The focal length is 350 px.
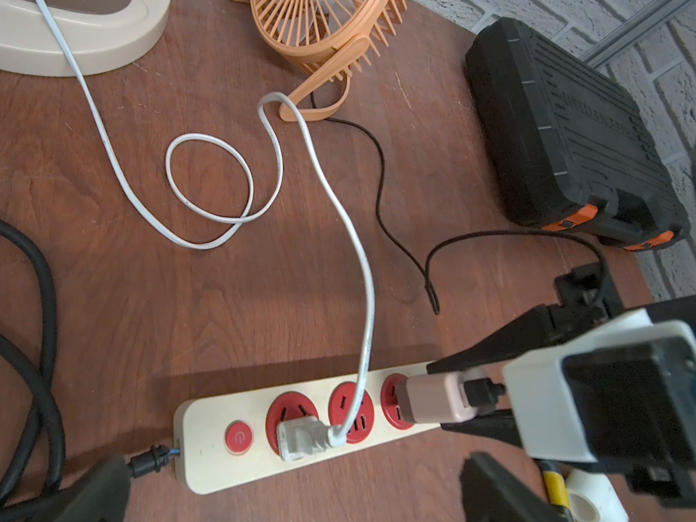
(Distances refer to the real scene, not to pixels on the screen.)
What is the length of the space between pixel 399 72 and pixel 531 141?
0.173 m

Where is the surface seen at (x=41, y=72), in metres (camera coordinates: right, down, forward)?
(-0.202, -0.116, 0.207)

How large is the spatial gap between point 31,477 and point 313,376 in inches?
6.60

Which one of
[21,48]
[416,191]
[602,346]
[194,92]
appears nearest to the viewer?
[602,346]

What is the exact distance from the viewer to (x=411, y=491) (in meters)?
0.277

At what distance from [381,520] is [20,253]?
0.930 feet

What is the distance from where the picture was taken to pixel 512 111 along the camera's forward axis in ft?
1.549

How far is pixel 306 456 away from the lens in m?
0.212

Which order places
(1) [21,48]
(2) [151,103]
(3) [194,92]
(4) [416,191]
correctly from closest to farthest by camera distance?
(1) [21,48] → (2) [151,103] → (3) [194,92] → (4) [416,191]

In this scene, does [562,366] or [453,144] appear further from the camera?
[453,144]

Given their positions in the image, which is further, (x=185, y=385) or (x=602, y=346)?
(x=185, y=385)

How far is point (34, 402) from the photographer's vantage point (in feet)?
0.517

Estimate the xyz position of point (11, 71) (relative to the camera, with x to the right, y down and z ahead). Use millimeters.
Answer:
(-216, -114, 199)

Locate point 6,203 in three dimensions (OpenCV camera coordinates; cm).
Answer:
(-19.7, -3.1, 17.8)

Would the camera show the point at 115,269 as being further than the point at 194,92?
No

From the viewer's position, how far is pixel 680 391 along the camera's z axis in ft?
0.433

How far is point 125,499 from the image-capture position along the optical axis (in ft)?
0.283

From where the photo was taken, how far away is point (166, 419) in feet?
0.640

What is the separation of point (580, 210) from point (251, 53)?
40.3cm

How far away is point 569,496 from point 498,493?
364 millimetres

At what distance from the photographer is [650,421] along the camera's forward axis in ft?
0.435

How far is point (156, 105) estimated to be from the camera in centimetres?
25.2

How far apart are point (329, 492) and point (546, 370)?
0.161 meters
